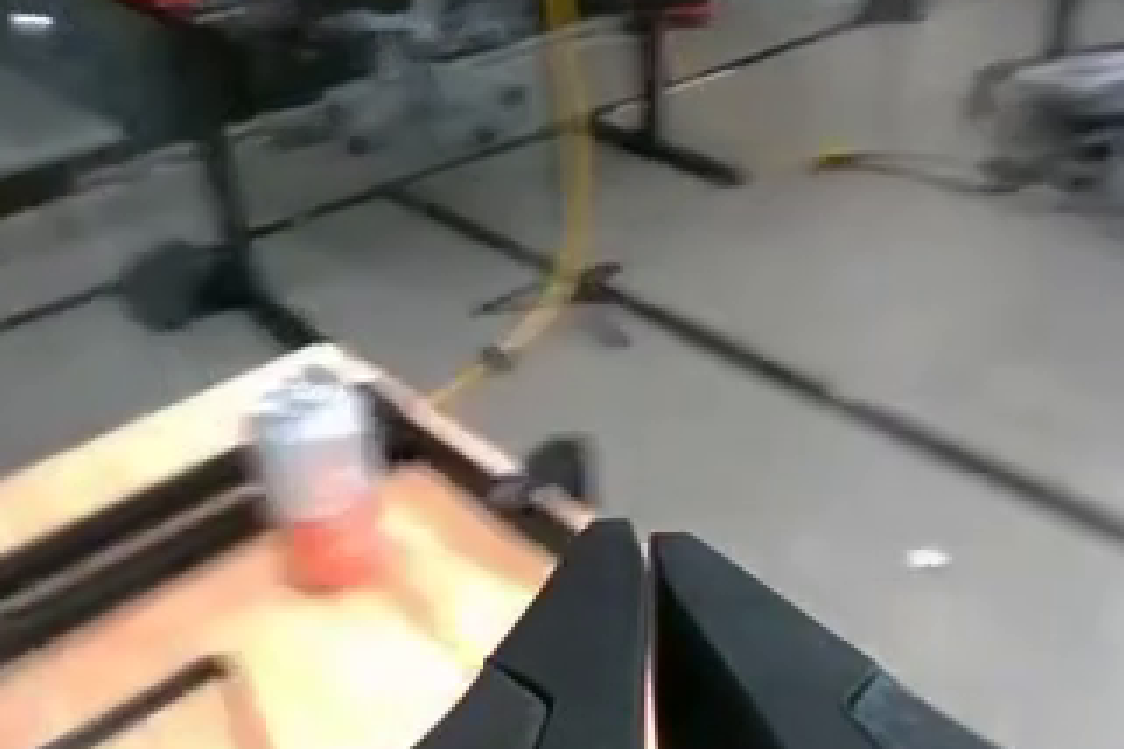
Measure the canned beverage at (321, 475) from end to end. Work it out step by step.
True size ≈ 12.9 cm
Edges: (297, 376), (349, 586)
Size in pixels = √((349 - 297)² + (586 - 376)²) = 216 px
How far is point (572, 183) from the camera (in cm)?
317.8
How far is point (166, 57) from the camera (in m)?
3.454
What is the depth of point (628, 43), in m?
4.241
